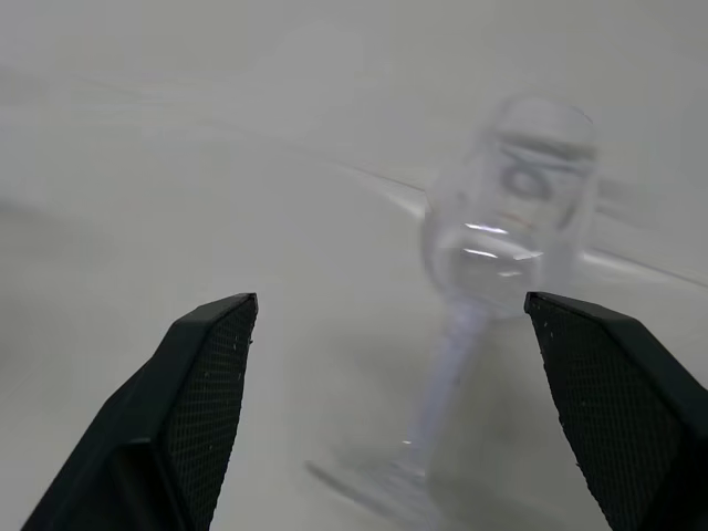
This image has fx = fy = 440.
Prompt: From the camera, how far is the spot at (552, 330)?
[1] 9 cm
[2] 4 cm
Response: 1

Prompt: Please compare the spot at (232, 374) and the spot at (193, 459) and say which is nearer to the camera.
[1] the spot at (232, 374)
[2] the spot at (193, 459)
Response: 2

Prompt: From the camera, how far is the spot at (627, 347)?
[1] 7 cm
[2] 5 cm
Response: 1

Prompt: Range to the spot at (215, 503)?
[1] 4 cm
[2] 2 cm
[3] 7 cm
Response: 3

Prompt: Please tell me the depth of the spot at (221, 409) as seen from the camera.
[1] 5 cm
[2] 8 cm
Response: 2

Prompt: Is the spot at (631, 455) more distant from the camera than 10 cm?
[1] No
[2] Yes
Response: 1

